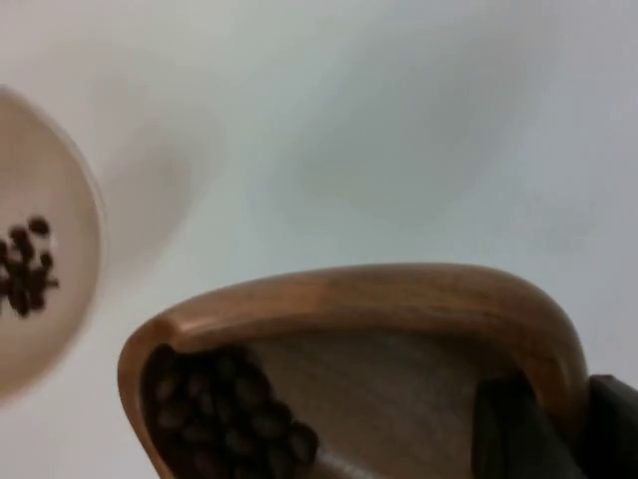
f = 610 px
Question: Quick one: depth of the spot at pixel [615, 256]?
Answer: The spot at pixel [615, 256] sits about 33.8 cm away.

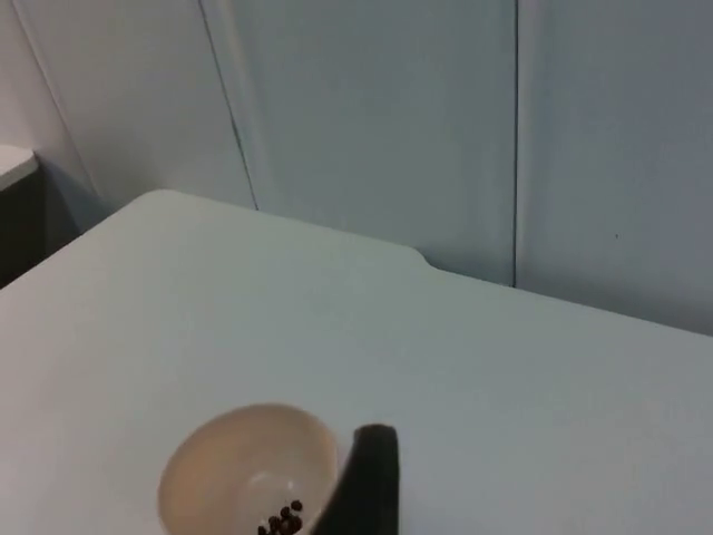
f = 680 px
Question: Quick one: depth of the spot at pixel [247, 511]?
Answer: The spot at pixel [247, 511] sits about 58.4 cm away.

